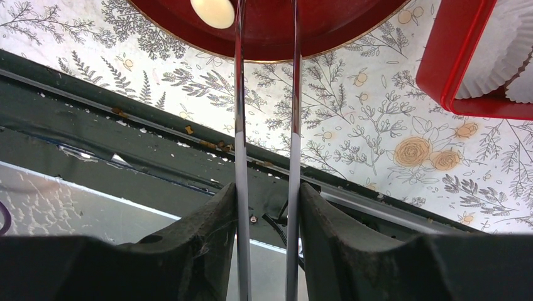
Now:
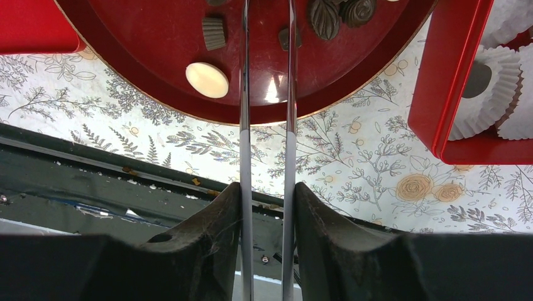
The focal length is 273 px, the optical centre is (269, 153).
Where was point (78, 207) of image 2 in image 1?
[61, 147]
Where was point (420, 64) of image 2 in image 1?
[437, 13]
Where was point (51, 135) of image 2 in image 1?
[36, 61]
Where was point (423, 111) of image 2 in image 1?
[434, 61]
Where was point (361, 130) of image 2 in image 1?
[367, 83]
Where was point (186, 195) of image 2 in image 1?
[178, 143]
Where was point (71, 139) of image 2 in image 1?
[59, 68]
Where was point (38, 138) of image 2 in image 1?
[21, 67]
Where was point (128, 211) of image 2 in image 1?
[114, 156]
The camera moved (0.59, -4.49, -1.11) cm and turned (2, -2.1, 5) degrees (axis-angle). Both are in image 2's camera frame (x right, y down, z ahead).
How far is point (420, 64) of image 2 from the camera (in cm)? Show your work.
Same point in image 1: (437, 13)
Lens distortion: small
With the camera's turn undone = (437, 13) rotated by (-2, 2.1, -5) degrees = (435, 7)
Shift in y = 7 − 64 = -57 px
Pixels from centre = 7 − 153 = -146 px
Depth = (focal length × move down − pixels from centre × move ahead) / shift = (273 × (-4.49) − (-146) × (-1.11)) / (-57) = (-1225.77 − 162.06) / (-57) = -1387.83 / (-57) = 24.3 cm
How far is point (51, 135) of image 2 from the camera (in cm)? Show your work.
Same point in image 1: (36, 61)
Lens distortion: small
With the camera's turn undone = (36, 61) rotated by (-2, 2.1, -5) degrees = (49, 93)
Shift in y = 93 − 135 = -42 px
Pixels from centre = 93 − 153 = -60 px
Depth = (focal length × move down − pixels from centre × move ahead) / shift = (273 × (-4.49) − (-60) × (-1.11)) / (-42) = (-1225.77 − 66.6) / (-42) = -1292.37 / (-42) = 30.8 cm
